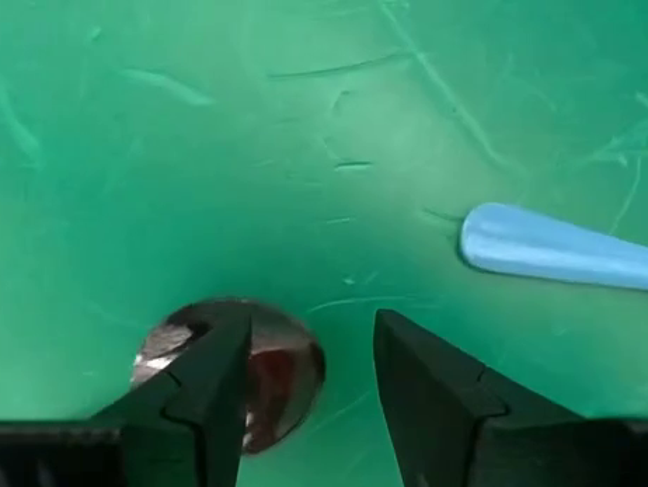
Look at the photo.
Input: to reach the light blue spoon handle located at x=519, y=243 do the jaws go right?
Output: yep
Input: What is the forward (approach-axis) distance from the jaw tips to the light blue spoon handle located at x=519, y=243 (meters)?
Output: 0.026 meters forward.
